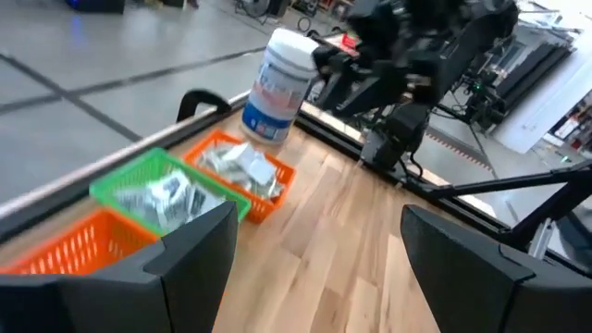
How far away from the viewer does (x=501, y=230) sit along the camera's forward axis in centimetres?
73.2

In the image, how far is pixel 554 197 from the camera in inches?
25.11

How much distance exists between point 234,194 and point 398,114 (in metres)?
0.45

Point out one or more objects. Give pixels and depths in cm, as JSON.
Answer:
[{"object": "blue label", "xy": [266, 123], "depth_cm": 60.4}]

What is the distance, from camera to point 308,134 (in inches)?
29.98

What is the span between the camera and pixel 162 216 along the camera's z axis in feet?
1.11

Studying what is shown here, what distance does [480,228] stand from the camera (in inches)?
28.68

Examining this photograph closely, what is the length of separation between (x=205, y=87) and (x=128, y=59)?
25.95 inches

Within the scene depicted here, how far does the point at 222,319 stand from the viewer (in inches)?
12.81

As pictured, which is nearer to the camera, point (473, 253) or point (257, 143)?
point (473, 253)

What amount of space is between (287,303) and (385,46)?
0.34 meters

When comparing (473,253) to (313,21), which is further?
(313,21)

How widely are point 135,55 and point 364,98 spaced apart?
2.89m

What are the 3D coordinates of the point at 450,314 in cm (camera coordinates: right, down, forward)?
(4.1, 3.9, 8.0)

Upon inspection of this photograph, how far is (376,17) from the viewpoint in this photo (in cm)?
33.9

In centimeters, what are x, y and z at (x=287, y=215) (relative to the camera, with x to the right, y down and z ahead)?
(-1.8, 7.6, 49.7)

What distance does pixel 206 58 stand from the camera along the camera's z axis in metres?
3.19
